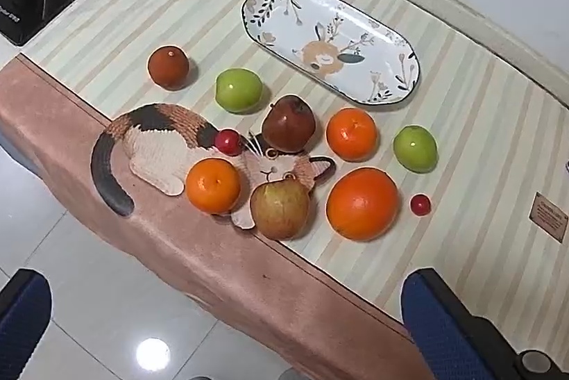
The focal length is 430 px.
Suppose someone exchanges the positions of the brown fruit seen at <289, 124> and the apple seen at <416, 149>; where would the apple sit relative to the brown fruit seen at <289, 124> in the photo, right or left? left
If you resized a life-size image of the oval patterned plate seen at <309, 26> to match the actual dimensions of the apple, would you be shrinking it? yes
If the brown fruit seen at <289, 124> and the apple exchange spots in this image, where does the apple sit relative to the brown fruit seen at <289, 124>, right or left? left
If someone wrote a minus sign in front of their answer for the length of the apple minus the length of the oval patterned plate seen at <309, 26>, did they err? no
